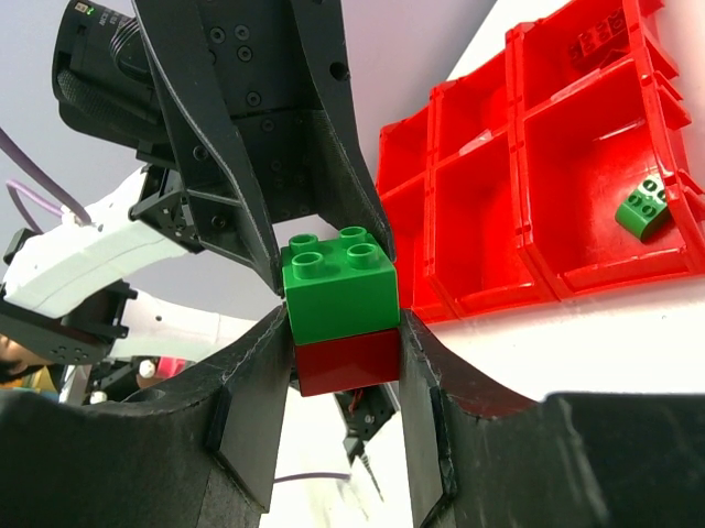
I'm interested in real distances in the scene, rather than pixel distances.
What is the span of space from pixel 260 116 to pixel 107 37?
0.11m

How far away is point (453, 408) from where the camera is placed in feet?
0.21

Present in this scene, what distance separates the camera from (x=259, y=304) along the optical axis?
91.2 centimetres

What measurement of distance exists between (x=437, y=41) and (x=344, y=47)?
0.63 meters

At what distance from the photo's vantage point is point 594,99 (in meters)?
0.38

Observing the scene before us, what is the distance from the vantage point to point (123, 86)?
22.5 cm

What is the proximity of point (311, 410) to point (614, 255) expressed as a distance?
21.85 inches

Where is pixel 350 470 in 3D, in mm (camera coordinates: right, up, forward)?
(-14, -298, 613)

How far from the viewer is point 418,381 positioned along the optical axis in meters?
0.08

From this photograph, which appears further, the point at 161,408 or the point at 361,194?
the point at 361,194

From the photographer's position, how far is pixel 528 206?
39.0 cm

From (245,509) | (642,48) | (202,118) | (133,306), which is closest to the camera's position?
(245,509)

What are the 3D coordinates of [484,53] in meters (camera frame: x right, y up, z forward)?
(0.184, 0.311, 0.640)

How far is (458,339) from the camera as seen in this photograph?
52.1 centimetres

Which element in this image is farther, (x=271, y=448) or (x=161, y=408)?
(x=271, y=448)

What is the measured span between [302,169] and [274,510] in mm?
750

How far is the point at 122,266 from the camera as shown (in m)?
0.36

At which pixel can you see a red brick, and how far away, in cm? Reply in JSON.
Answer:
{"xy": [600, 37], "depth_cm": 45.0}
